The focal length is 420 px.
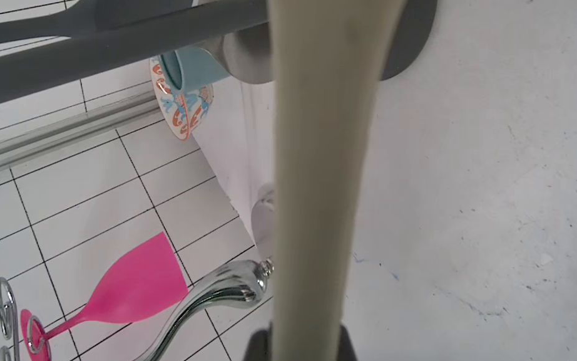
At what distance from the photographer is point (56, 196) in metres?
0.70

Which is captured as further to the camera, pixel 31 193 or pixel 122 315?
pixel 31 193

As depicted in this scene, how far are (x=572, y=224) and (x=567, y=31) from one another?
10.2cm

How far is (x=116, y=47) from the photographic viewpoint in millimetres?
208

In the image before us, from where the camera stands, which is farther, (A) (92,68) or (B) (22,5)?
(B) (22,5)

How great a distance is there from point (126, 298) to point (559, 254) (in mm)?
458

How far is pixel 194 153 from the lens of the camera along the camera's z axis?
78.9 cm

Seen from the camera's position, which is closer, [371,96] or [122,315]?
[371,96]

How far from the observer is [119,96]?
74.0cm

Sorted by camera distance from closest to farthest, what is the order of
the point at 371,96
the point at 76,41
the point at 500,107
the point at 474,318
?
the point at 371,96
the point at 76,41
the point at 500,107
the point at 474,318

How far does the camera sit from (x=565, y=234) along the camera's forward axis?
241 mm

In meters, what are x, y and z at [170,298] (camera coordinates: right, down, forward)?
(-0.143, 0.127, 0.545)

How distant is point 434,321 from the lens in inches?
15.03

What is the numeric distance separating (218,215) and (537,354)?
53.9 centimetres

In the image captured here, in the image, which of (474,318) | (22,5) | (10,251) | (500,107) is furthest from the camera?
(10,251)

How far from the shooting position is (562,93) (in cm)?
20.4

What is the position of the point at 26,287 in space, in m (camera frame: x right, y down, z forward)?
(-0.369, 0.133, 0.638)

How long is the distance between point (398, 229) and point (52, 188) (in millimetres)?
577

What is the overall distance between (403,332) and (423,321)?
0.04 meters

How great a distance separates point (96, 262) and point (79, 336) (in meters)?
0.10

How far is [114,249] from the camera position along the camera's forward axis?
27.06 inches

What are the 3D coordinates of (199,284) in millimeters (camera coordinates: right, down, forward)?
(-99, 103, 497)

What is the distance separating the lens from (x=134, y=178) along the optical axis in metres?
0.74
